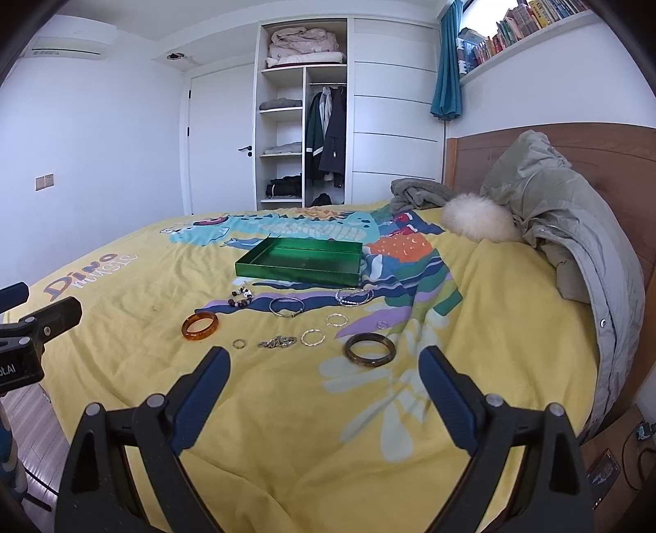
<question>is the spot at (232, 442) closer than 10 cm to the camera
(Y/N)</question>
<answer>N</answer>
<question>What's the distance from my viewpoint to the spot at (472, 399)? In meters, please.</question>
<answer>Looks like 0.067 m.</answer>
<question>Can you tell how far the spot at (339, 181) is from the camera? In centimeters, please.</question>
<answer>It's 199.7 cm away.</answer>
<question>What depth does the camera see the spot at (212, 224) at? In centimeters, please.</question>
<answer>I'd say 111.5 cm.</answer>
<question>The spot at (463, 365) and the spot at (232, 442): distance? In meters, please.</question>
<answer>It comes to 0.300 m.</answer>
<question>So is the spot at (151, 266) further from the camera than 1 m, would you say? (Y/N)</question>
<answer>N</answer>
